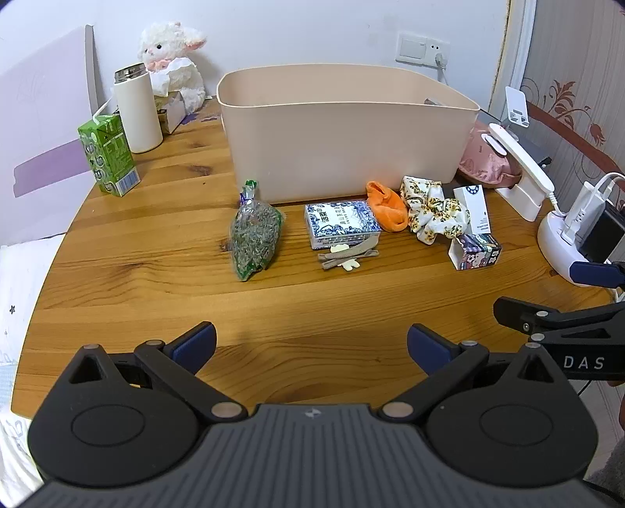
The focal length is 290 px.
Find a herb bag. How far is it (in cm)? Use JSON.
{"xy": [255, 238], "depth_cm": 23.8}
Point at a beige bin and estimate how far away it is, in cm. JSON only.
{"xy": [344, 133], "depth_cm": 25.1}
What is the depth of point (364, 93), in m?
0.414
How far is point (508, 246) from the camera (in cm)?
28.4
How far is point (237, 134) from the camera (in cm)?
24.0
